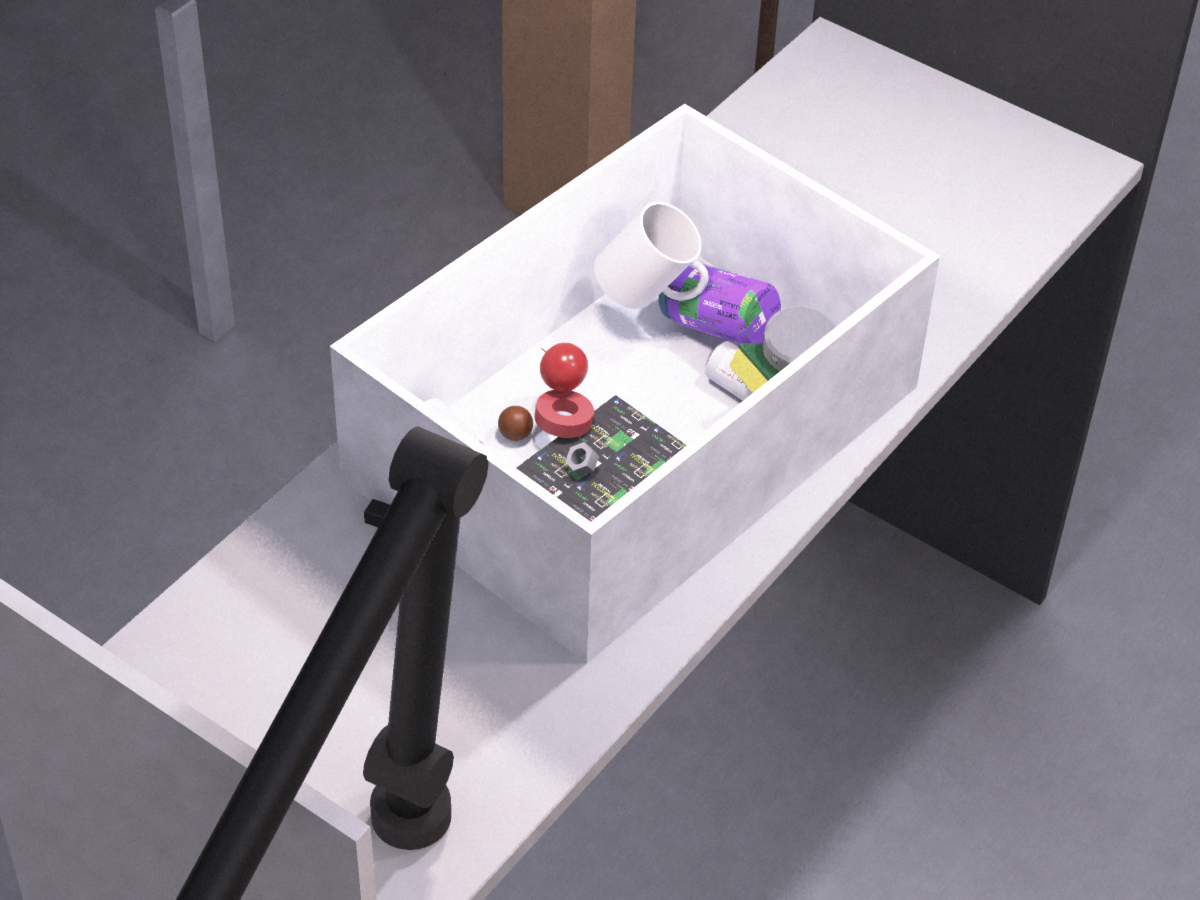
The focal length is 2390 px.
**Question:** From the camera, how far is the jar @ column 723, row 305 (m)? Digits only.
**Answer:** 2.91

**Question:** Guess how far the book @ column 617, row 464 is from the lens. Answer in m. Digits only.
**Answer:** 2.83

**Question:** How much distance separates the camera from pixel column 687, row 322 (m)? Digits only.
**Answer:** 2.97

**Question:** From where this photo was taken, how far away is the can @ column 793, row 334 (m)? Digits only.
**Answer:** 2.81

